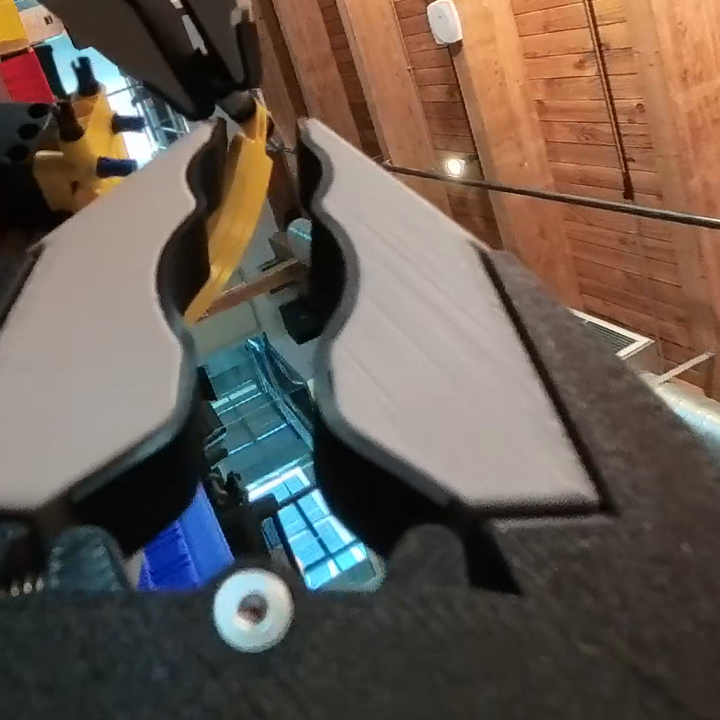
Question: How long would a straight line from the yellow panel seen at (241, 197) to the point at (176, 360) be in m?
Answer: 0.062

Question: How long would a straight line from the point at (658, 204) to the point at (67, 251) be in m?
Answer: 3.867

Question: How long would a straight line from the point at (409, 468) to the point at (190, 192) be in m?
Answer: 0.056

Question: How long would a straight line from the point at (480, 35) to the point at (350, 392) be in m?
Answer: 4.021

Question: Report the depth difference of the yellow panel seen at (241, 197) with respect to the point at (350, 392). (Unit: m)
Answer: 0.053

